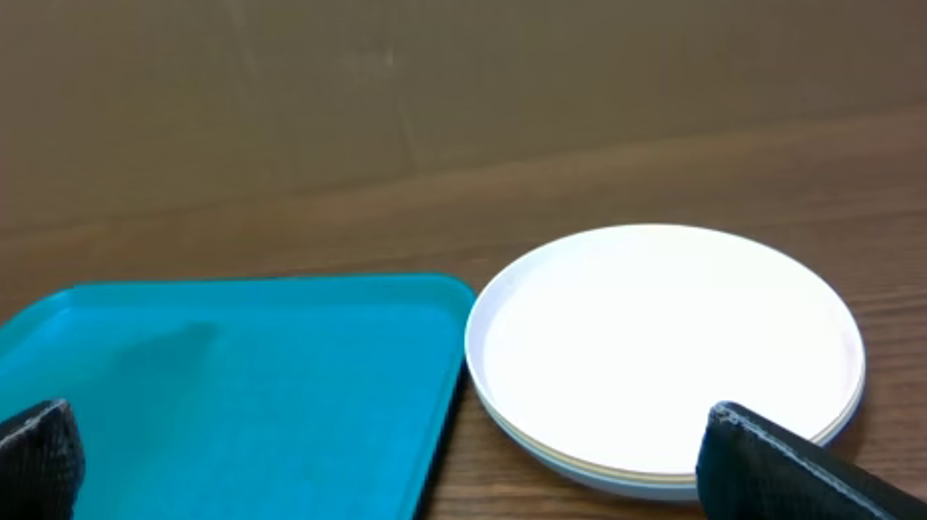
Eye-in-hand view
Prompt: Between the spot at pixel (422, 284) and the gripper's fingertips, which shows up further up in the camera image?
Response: the spot at pixel (422, 284)

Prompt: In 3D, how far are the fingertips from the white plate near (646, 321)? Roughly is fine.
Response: ~12 inches

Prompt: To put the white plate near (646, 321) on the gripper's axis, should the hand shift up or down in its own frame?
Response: down

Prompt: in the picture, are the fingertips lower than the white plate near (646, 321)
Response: yes

